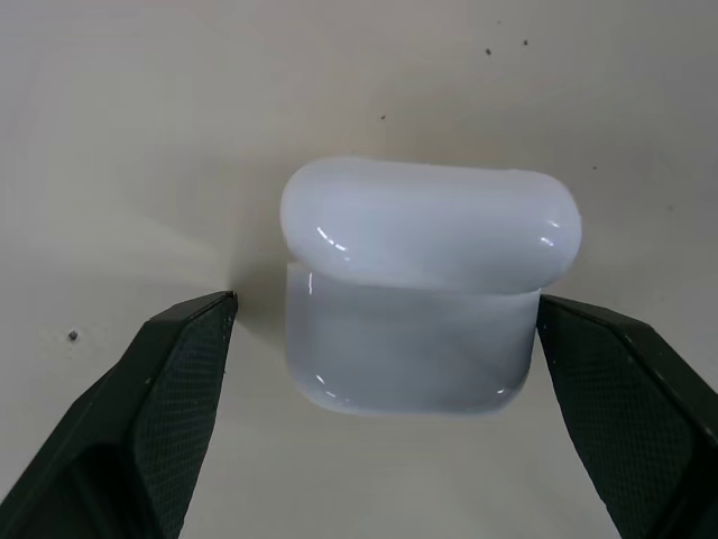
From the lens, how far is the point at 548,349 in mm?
94

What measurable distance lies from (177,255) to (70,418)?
0.05 meters

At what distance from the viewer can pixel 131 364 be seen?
0.213 feet

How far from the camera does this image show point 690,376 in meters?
0.06

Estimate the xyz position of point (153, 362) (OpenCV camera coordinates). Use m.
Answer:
(-0.030, 0.013, 0.065)

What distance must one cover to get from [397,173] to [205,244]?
5.0 centimetres

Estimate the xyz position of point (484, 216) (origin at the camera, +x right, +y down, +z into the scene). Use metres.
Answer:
(0.020, -0.009, 0.069)

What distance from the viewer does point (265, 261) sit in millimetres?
100

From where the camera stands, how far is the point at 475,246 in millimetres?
70

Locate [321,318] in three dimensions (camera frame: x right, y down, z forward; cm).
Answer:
(-0.7, 0.9, 8.6)

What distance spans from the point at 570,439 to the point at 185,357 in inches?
3.04

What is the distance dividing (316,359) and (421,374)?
0.02 metres

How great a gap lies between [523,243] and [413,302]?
23mm

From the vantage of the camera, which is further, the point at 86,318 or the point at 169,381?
the point at 86,318

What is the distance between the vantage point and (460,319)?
8.4 cm

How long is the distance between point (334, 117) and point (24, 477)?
3.21 inches

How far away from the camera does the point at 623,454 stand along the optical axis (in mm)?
69

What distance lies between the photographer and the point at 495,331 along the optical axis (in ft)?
0.28

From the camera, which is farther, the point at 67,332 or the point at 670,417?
the point at 67,332

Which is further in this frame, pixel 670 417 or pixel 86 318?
pixel 86 318

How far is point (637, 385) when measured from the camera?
0.217 feet
